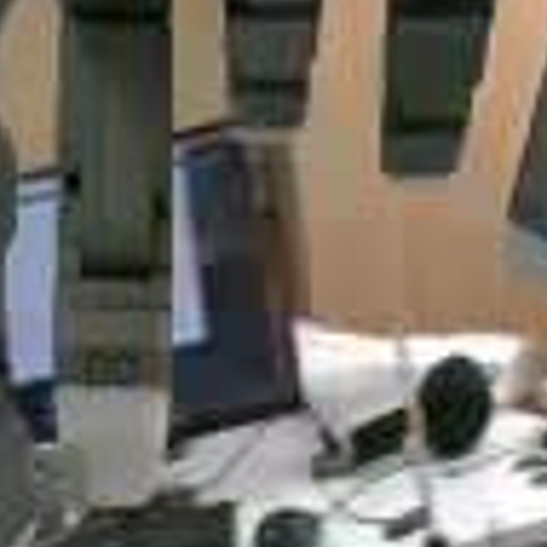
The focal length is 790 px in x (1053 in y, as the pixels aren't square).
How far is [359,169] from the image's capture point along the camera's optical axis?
2.719 metres

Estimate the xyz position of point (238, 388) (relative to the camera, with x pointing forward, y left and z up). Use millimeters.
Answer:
(1074, 48, -120)

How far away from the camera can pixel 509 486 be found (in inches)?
35.17

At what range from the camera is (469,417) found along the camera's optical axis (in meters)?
1.059

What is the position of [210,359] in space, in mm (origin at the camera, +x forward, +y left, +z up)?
(1080, 88, -91)

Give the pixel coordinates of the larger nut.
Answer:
[54,492]

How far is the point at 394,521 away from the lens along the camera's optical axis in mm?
831

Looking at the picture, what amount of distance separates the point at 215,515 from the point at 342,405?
0.279 meters

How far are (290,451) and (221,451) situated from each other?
140 mm

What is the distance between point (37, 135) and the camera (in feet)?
9.095

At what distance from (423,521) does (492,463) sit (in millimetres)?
206

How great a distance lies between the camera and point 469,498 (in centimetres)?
87.9

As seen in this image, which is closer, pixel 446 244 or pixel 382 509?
pixel 382 509

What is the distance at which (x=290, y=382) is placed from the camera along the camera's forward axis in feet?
3.536

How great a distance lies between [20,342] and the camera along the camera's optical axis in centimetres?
107.9

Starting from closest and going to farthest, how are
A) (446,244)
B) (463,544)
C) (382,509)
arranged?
(463,544)
(382,509)
(446,244)

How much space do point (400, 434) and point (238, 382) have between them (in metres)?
0.230
